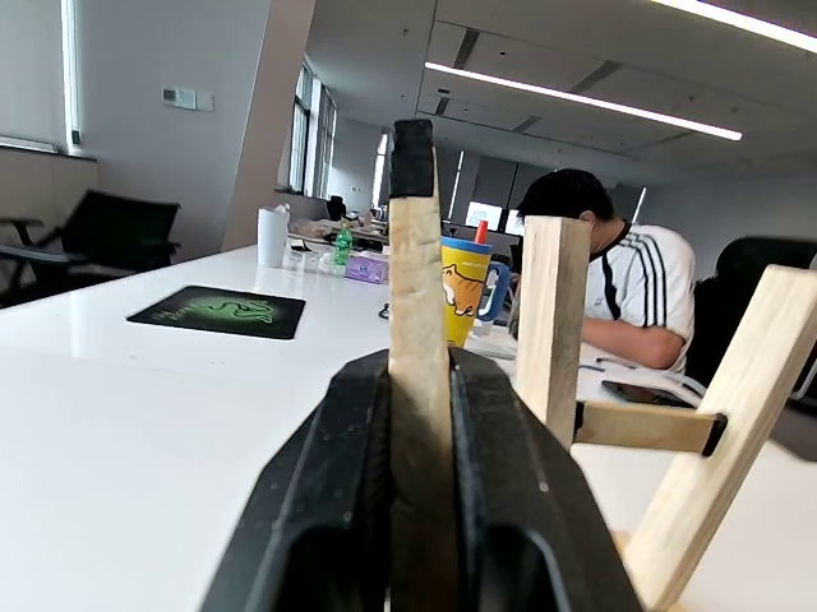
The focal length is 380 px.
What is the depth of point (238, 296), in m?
0.836
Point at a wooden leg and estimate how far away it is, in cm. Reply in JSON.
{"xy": [557, 242], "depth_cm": 18.3}
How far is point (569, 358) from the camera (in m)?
0.195
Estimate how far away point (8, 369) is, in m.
0.404
